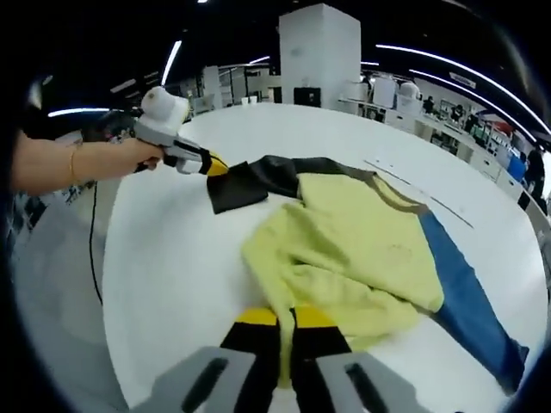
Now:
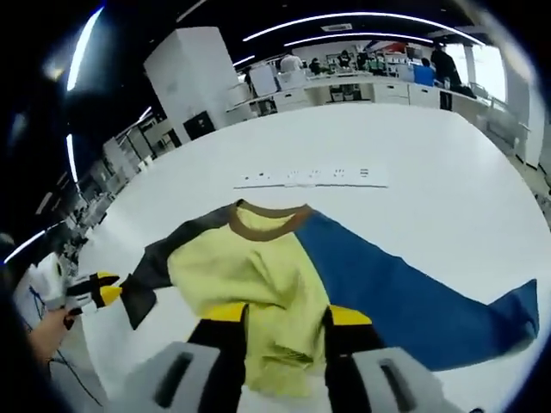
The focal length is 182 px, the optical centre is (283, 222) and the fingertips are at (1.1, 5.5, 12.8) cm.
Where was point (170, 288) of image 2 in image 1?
[287, 198]
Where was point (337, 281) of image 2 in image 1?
[440, 262]
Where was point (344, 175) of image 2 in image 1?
[449, 203]
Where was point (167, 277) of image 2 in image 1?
[292, 187]
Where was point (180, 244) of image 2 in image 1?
[315, 171]
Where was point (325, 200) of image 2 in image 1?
[435, 210]
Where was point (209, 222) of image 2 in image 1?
[348, 171]
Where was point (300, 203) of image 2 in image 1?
[421, 201]
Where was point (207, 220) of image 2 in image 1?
[345, 169]
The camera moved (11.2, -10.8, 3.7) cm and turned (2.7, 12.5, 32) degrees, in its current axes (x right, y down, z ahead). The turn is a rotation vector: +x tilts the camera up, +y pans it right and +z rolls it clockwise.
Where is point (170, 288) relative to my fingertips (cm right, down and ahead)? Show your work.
Same point in image 1: (287, 198)
Lens distortion: too large to triangulate
Estimated depth: about 23.3 cm
Right of the camera: about -17.8 cm
Down from the camera: about 10.5 cm
Offset = (right, down, depth) - fingertips = (-17.8, 10.5, 23.3) - (1.1, 5.5, 12.8) = (-18.9, 5.0, 10.5) cm
If I closed now, would that point be between the fingertips? no
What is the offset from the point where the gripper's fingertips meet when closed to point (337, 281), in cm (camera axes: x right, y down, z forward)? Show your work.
Same point in image 1: (440, 262)
Lens distortion: too large to triangulate
Estimated depth: about 17.2 cm
Right of the camera: about 5.5 cm
Down from the camera: about 6.1 cm
Offset = (right, down, depth) - fingertips = (5.5, 6.1, 17.2) - (1.1, 5.5, 12.8) = (4.4, 0.6, 4.4) cm
If I closed now, would that point be between the fingertips? no
